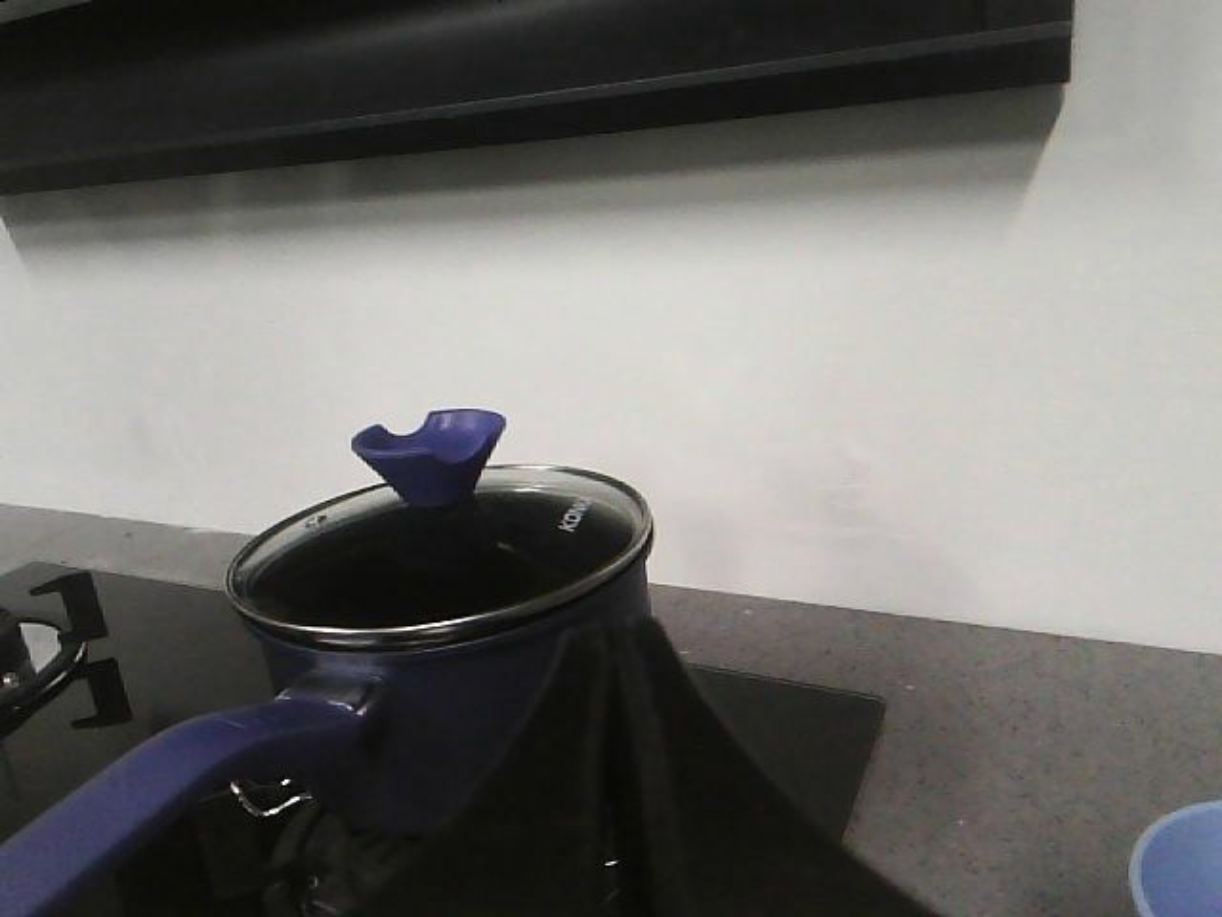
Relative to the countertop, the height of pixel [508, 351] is 6.5 inches.
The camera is 12.2 inches above the countertop.
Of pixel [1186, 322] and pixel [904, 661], pixel [904, 661] is lower.
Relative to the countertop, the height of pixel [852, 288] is 8.0 inches.
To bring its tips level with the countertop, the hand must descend 9.5 inches.
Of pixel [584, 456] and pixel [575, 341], pixel [575, 341] is higher.
